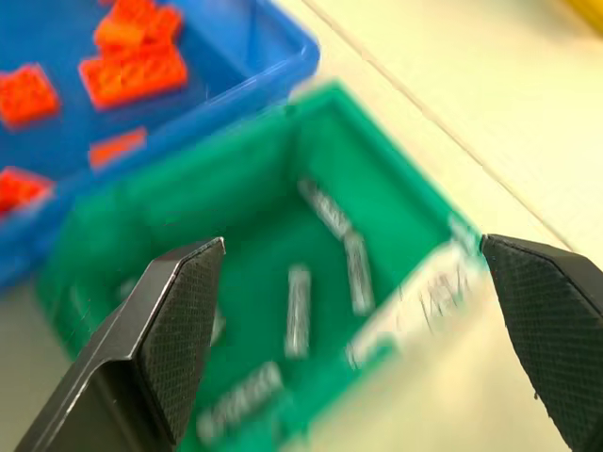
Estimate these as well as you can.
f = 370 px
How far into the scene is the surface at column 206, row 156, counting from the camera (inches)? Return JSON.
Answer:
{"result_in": 6.4}
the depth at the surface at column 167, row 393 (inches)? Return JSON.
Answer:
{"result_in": 2.5}
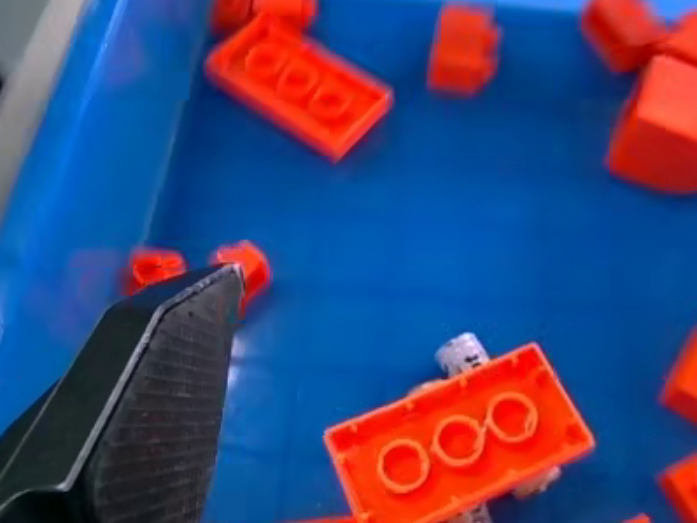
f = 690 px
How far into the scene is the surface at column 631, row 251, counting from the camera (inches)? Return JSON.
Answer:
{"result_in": 8.8}
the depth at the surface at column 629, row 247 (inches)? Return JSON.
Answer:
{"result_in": 8.8}
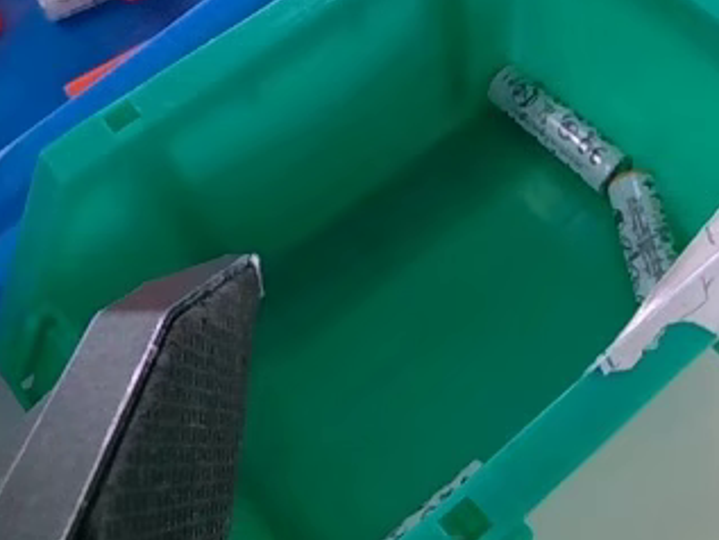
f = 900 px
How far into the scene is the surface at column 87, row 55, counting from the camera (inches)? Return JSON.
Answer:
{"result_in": 11.5}
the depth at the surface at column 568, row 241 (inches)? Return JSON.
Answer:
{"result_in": 9.4}
